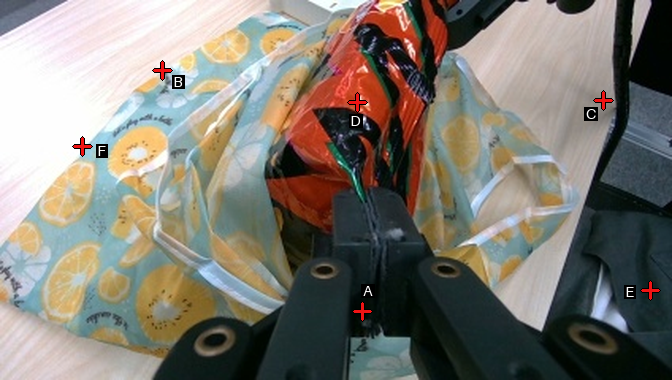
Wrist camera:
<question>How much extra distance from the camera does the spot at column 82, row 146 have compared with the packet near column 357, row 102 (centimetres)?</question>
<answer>Approx. 19.1 centimetres</answer>
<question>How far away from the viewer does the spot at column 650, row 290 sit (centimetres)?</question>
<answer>Approx. 31.6 centimetres</answer>
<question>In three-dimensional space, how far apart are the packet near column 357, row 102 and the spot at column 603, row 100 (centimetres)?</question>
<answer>Approx. 41.7 centimetres</answer>
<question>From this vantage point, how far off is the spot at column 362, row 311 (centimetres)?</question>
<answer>Approx. 8.2 centimetres</answer>
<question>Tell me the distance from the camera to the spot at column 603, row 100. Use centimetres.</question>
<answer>Approx. 39.6 centimetres</answer>
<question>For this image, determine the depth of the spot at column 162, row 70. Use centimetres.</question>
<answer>Approx. 36.6 centimetres</answer>
